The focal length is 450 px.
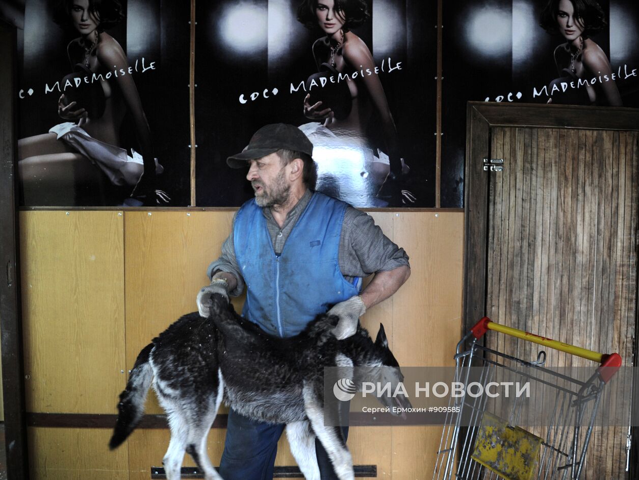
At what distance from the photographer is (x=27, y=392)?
256cm

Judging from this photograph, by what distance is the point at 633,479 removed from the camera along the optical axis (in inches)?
103

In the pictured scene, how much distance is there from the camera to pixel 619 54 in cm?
255

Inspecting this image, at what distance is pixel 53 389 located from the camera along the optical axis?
8.36ft

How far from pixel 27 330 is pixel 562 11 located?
350cm

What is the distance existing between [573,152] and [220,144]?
2.00 meters

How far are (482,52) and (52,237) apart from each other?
260cm

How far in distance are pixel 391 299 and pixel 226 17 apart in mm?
1795

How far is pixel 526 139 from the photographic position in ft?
8.32

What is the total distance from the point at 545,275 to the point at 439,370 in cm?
82

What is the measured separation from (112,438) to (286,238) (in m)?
1.51

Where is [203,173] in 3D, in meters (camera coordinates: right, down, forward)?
(-0.64, -0.37, 2.48)

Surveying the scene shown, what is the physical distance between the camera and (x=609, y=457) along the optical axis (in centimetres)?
265

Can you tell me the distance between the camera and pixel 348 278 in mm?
2298

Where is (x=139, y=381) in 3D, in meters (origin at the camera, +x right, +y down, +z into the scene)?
(-0.97, 0.76, 2.44)

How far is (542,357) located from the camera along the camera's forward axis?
1.99 m

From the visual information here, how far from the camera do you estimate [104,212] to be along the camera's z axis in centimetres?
249

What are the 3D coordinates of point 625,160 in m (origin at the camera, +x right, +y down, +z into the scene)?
(1.76, -0.46, 2.58)
